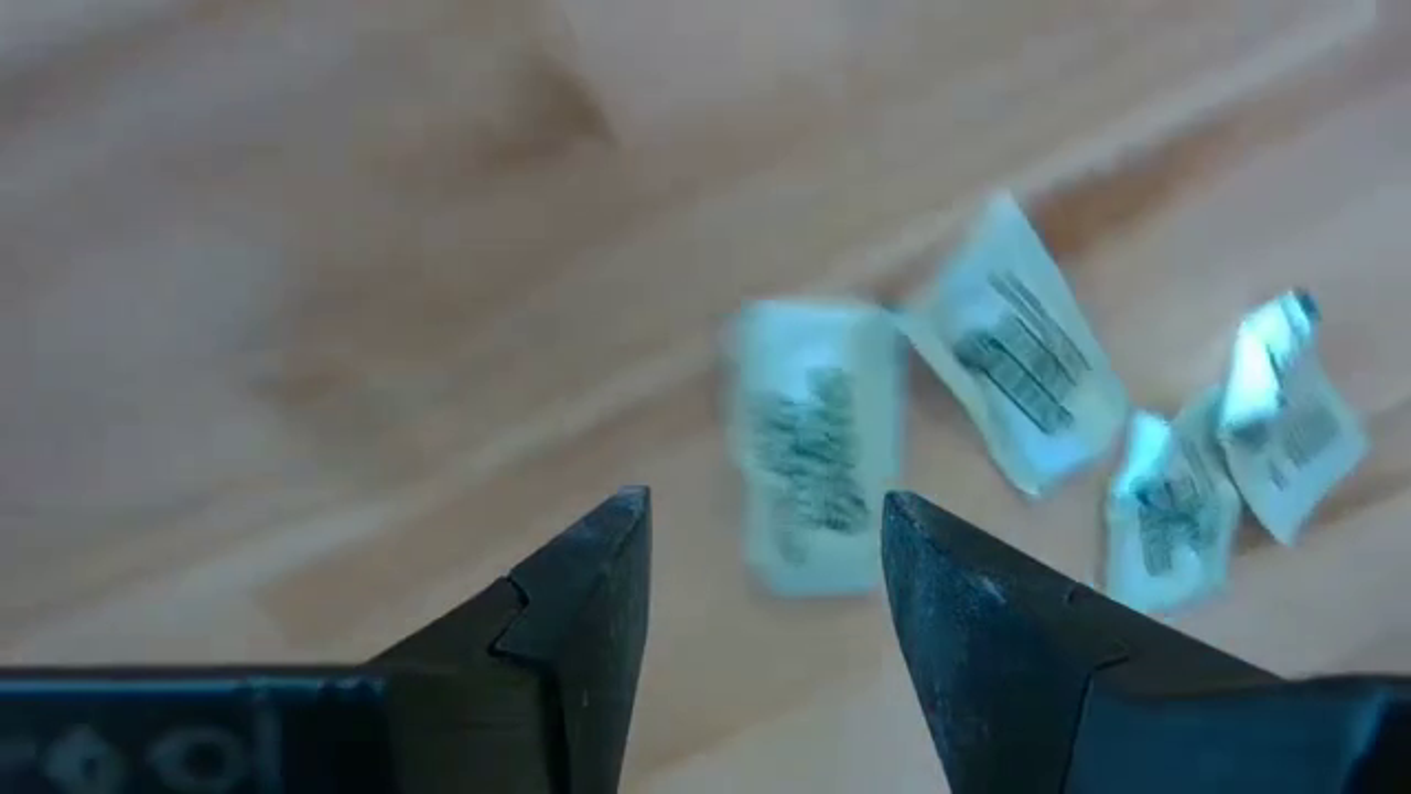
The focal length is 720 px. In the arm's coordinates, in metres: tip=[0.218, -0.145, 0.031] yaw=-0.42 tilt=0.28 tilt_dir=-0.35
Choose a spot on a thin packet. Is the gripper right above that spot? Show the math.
Thin packet: at (816, 351)
Going straight down, the gripper lands at: (708, 438)
Gap right in the picture ≈ 0.022 m
Gap up in the picture ≈ 0.017 m
Picture right, in the arm's axes = (cos(yaw), sin(yaw)) = (cos(-0.42), sin(-0.42)) = (0.913, -0.408)
Picture up, in the arm's axes = (-sin(yaw), cos(yaw)) = (0.408, 0.913)
Move = gap right × picture right + gap up × picture up = 0.022 × (0.913, -0.408) + 0.017 × (0.408, 0.913) = (0.027, 0.007) m
Target = tip + move = (0.218, -0.145) + (0.027, 0.007) = (0.245, -0.138) m
Distance to move = √(0.027² + 0.007²) = 0.028 m
Lined up (within 0.02 m)? 0.028 ≥ 0.02, so no
